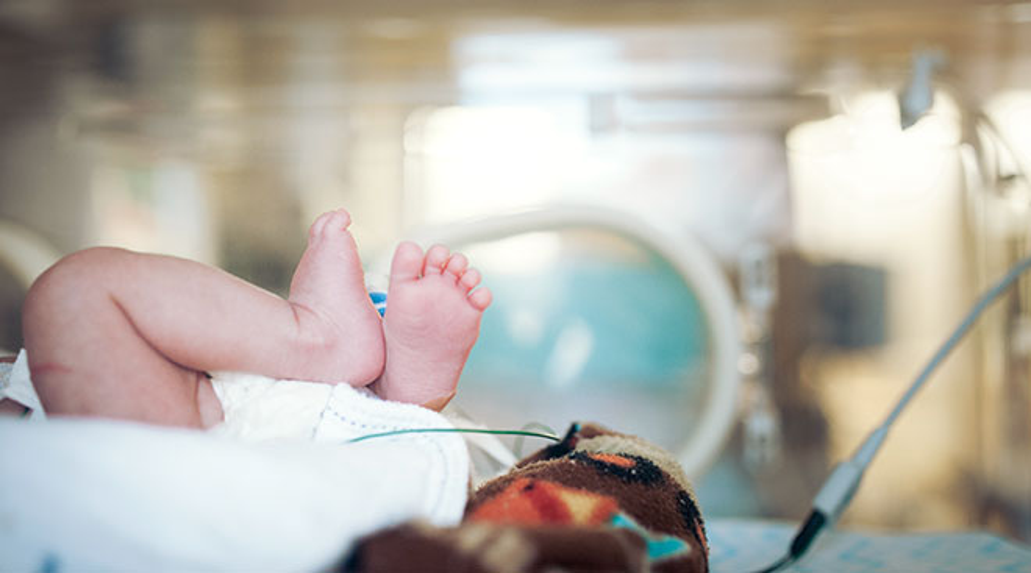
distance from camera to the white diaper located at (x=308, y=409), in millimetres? Roughly 437 millimetres
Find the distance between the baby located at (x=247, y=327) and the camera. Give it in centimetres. Roughly 42.1 centimetres
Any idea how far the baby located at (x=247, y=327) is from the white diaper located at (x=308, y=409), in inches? Roughly 1.8 inches
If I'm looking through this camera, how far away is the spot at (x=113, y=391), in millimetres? Roughly 387 millimetres
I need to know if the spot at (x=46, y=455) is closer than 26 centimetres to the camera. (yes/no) No
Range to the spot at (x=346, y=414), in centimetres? Roughly 43.9 centimetres
